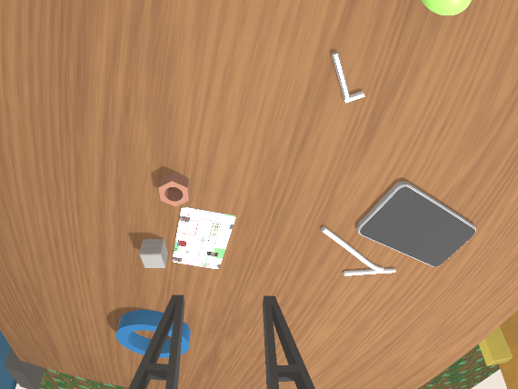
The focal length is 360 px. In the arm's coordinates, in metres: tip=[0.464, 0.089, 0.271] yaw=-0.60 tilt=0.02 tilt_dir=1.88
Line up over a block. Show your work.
Block: pixel (154, 254)
Where the gripper would land: (229, 90)
Error right in the image: about -0.073 m
Error up in the image: about -0.165 m
Image right, in the arm's axes = (cos(yaw), sin(yaw)) = (cos(-0.60), sin(-0.60)) = (0.825, -0.565)
Image up, in the arm's axes = (-sin(yaw), cos(yaw)) = (0.565, 0.825)
Move = error right * image right + error up * image up = -0.073 * (0.825, -0.565) + (-0.165) * (0.565, 0.825) = (-0.153, -0.095) m
Target = tip + move = (0.464, 0.089) + (-0.153, -0.095) = (0.311, -0.006) m
Length of the move = sqrt((-0.153)^2 + (-0.095)^2) = 0.180 m
Lined up already (within 0.02 m)? 0.180 >= 0.02, so no
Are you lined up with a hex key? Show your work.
Hex key: pixel (343, 81)
Where the gripper would land: (229, 90)
Error right in the image: about 0.088 m
Error up in the image: about 0.014 m
Image right, in the arm's axes = (cos(yaw), sin(yaw)) = (cos(-0.60), sin(-0.60)) = (0.825, -0.565)
Image up, in the arm's axes = (-sin(yaw), cos(yaw)) = (0.565, 0.825)
Move = error right * image right + error up * image up = 0.088 * (0.825, -0.565) + 0.014 * (0.565, 0.825) = (0.081, -0.038) m
Target = tip + move = (0.464, 0.089) + (0.081, -0.038) = (0.545, 0.051) m
Length of the move = sqrt(0.081^2 + (-0.038)^2) = 0.089 m
Lined up (within 0.02 m)? 0.089 >= 0.02, so no
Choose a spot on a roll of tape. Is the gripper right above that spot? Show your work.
Roll of tape: pixel (148, 324)
Where the gripper would land: (229, 90)
Error right in the image: about -0.101 m
Error up in the image: about -0.314 m
Image right, in the arm's axes = (cos(yaw), sin(yaw)) = (cos(-0.60), sin(-0.60)) = (0.825, -0.565)
Image up, in the arm's axes = (-sin(yaw), cos(yaw)) = (0.565, 0.825)
Move = error right * image right + error up * image up = -0.101 * (0.825, -0.565) + (-0.314) * (0.565, 0.825) = (-0.261, -0.202) m
Target = tip + move = (0.464, 0.089) + (-0.261, -0.202) = (0.203, -0.113) m
Length of the move = sqrt((-0.261)^2 + (-0.202)^2) = 0.330 m
Lined up (within 0.02 m)? 0.330 >= 0.02, so no
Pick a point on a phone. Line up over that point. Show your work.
Phone: pixel (416, 225)
Where the gripper would land: (229, 90)
Error right in the image: about 0.204 m
Error up in the image: about -0.138 m
Image right, in the arm's axes = (cos(yaw), sin(yaw)) = (cos(-0.60), sin(-0.60)) = (0.825, -0.565)
Image up, in the arm's axes = (-sin(yaw), cos(yaw)) = (0.565, 0.825)
Move = error right * image right + error up * image up = 0.204 * (0.825, -0.565) + (-0.138) * (0.565, 0.825) = (0.090, -0.229) m
Target = tip + move = (0.464, 0.089) + (0.090, -0.229) = (0.554, -0.140) m
Length of the move = sqrt(0.090^2 + (-0.229)^2) = 0.246 m
Lined up already (within 0.02 m)? 0.246 >= 0.02, so no
